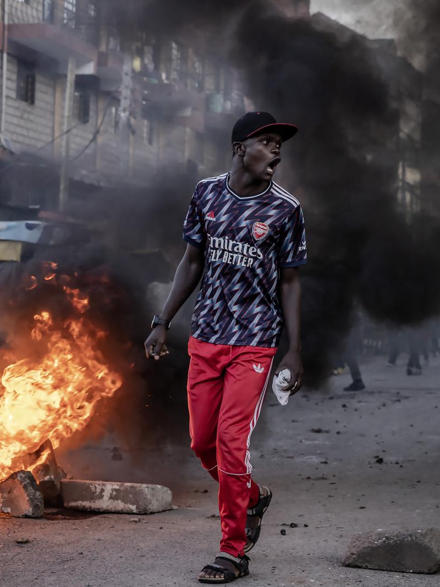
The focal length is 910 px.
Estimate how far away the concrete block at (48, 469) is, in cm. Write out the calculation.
Endpoints: (38, 448), (62, 505)
Actual span ~ 35.8 cm
Span in pixels = sqrt((62 - 38)**2 + (505 - 448)**2) = 62 px
Depth = focal length * actual span / span in pixels = 910 * 35.8 / 62 = 525.5 cm
